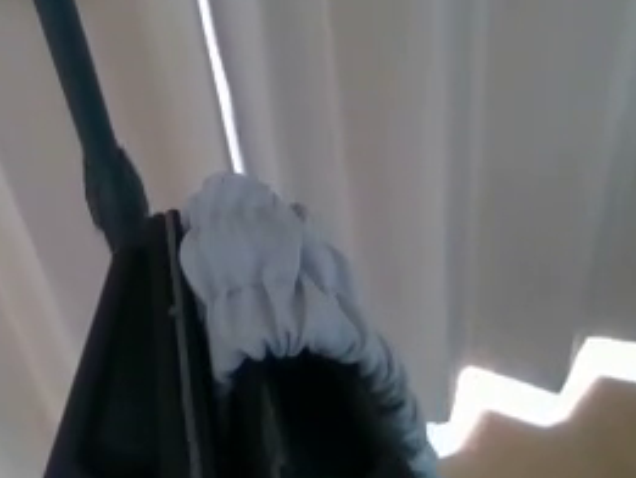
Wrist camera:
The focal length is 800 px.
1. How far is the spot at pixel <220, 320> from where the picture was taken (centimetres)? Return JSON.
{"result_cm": 9.4}
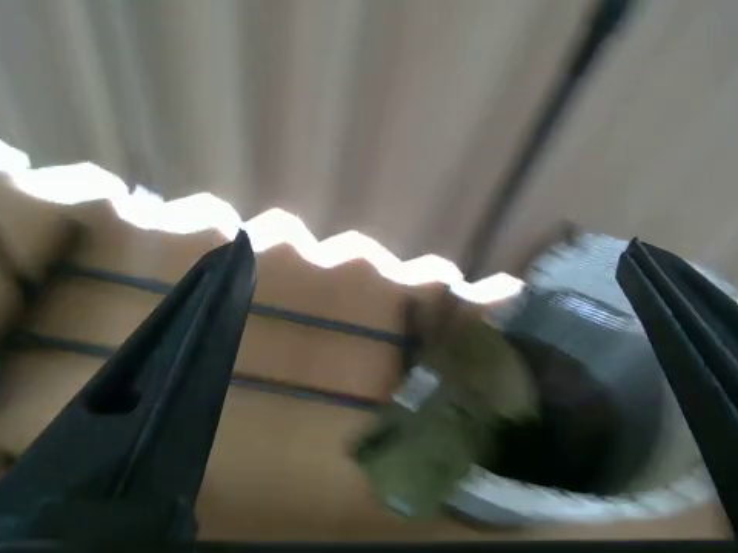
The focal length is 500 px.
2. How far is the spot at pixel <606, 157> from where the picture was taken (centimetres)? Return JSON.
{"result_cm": 91.9}
